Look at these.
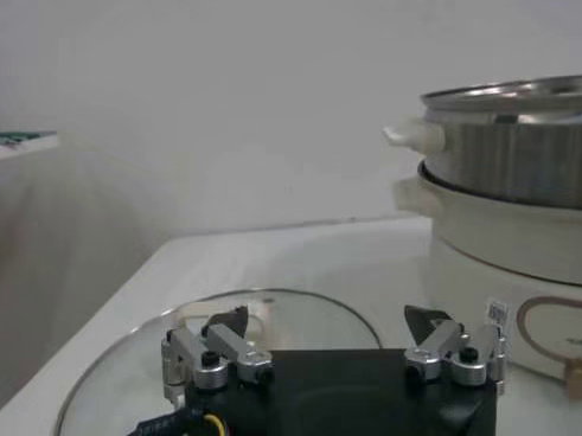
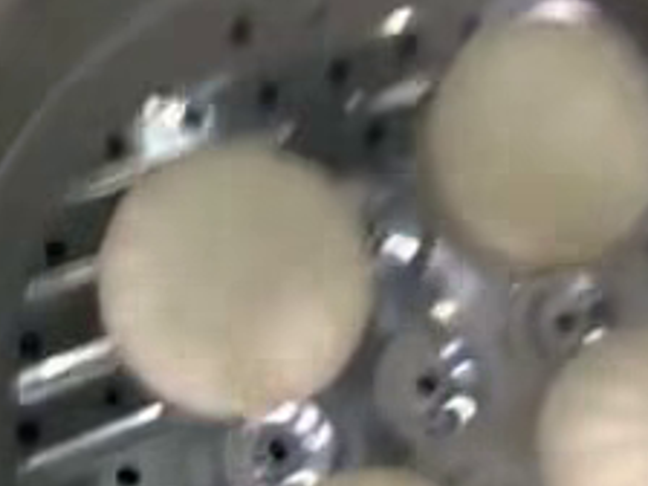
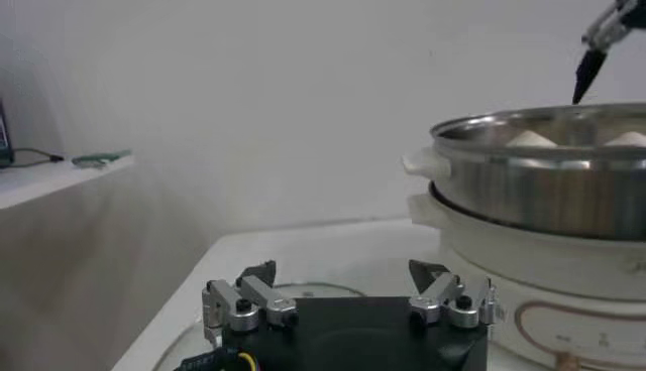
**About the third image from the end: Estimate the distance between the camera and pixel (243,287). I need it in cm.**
51.3 cm.

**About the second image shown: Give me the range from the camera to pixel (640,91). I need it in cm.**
28.2 cm.

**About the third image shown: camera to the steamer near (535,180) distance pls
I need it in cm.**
26.3 cm.

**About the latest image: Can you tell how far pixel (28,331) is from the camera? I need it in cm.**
85.3 cm.

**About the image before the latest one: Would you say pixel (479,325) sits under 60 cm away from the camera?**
Yes.

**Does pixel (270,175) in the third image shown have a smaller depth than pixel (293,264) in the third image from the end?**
No.

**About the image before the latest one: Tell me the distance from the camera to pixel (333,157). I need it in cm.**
30.4 cm.

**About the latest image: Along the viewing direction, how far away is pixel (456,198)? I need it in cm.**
34.2 cm.

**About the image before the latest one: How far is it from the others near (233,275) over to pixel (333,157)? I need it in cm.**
6.9 cm.

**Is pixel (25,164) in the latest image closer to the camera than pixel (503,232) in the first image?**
No.

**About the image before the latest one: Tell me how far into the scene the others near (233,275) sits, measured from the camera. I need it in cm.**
25.1 cm.

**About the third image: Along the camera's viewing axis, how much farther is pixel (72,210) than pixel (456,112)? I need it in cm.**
9.9 cm.

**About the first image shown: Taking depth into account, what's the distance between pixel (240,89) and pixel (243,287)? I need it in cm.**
32.7 cm.

